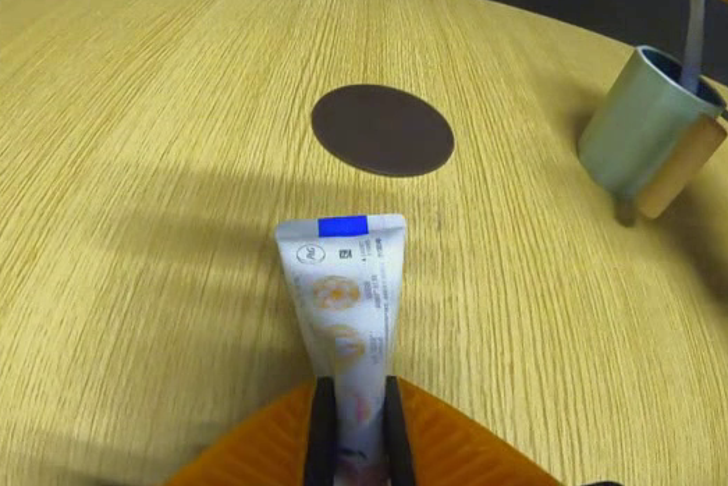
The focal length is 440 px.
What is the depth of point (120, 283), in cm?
17.5
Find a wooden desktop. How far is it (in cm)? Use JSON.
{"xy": [24, 241], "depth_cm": 17.5}
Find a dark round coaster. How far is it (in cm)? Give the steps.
Position in the image: (380, 128)
Edges: (310, 112), (454, 148)
Span in pixels = √((454 − 310)² + (148 − 112)²) = 148 px
Actual span ≈ 9.7 cm
Distance from the camera = focal length × actual span ÷ span in pixels = 440 × 9.7 ÷ 148 = 28.8 cm
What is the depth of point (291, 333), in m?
0.174
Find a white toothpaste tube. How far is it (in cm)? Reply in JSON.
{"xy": [345, 283], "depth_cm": 12.9}
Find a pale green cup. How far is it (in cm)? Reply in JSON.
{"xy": [645, 128], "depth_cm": 24.6}
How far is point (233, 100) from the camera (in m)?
0.281
